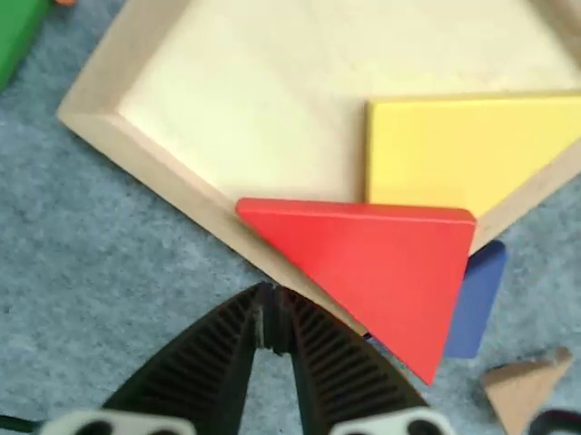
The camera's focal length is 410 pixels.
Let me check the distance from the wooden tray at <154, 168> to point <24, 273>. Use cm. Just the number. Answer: 7.2
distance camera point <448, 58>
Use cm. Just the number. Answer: 11.0
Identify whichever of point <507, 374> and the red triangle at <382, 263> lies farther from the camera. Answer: point <507, 374>
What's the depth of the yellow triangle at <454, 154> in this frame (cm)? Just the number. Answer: 11.4
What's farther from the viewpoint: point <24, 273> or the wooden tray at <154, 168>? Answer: point <24, 273>
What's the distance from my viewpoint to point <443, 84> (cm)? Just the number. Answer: 11.3
